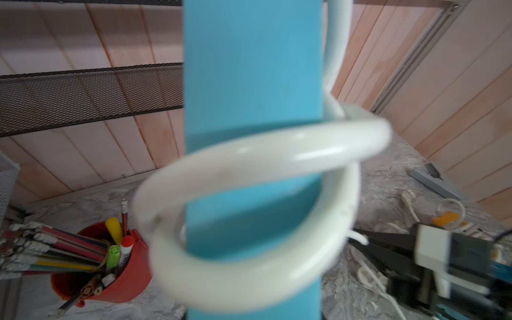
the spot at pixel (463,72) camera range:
54.2 centimeters.
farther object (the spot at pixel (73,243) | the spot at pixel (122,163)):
The spot at pixel (122,163).
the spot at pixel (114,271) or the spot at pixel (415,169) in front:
The spot at pixel (114,271).
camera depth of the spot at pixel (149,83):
31.1 centimeters.
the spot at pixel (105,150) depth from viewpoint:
35.2 centimeters.
